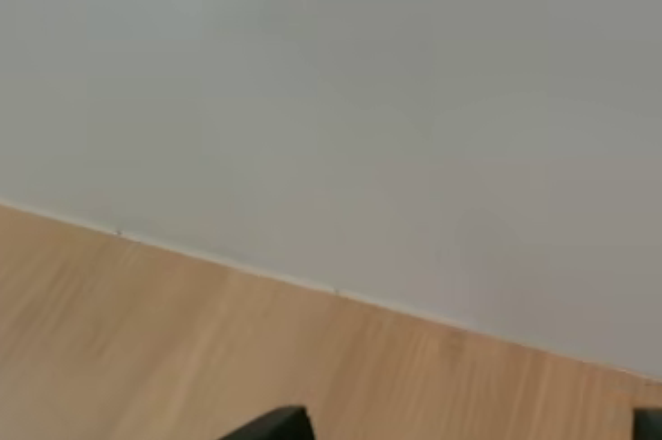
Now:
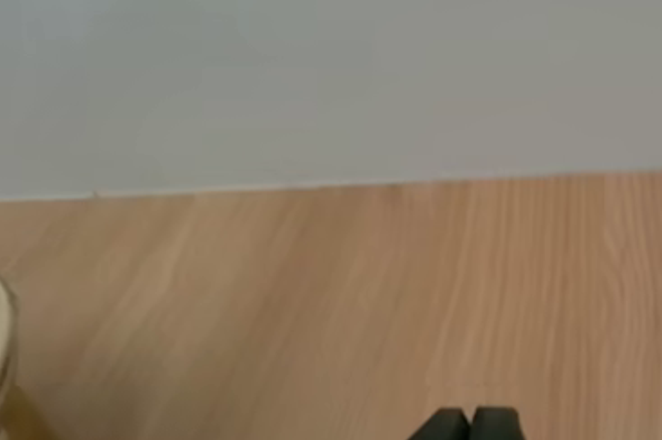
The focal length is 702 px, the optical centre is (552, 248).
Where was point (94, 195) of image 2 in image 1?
[118, 231]
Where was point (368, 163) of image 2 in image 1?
[434, 296]
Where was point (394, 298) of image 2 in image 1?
out of view
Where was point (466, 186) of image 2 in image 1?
[541, 353]
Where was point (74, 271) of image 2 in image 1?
[82, 349]
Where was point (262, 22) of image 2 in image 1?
[336, 154]
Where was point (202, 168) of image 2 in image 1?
[242, 246]
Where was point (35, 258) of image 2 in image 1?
[41, 314]
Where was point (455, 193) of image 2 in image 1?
[527, 361]
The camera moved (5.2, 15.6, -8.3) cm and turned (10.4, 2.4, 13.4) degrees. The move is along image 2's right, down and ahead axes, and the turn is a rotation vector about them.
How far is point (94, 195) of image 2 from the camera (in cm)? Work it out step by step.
Same point in image 1: (118, 231)
Lens distortion: small
With the camera's turn undone = (118, 231) rotated by (-10.4, -2.4, -13.4) degrees = (88, 471)
Parallax in y = 471 - 195 = 276 px
Pixels from centre = 471 - 248 = 223 px
Depth = (focal length * move down - pixels from centre * move ahead) / parallax = (702 * 15.6 - 223 * (-8.3)) / 276 = (10951.2 - (-1850.9)) / 276 = 12802.1 / 276 = 46.4 cm
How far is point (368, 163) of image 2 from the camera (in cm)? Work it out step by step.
Same point in image 1: (434, 296)
Lens distortion: small
With the camera's turn undone = (434, 296) rotated by (-10.4, -2.4, -13.4) degrees = (430, 458)
Parallax in y = 458 - 163 = 295 px
Pixels from centre = 458 - 248 = 210 px
Depth = (focal length * move down - pixels from centre * move ahead) / parallax = (702 * 15.6 - 210 * (-8.3)) / 295 = (10951.2 - (-1743)) / 295 = 12694.2 / 295 = 43.0 cm
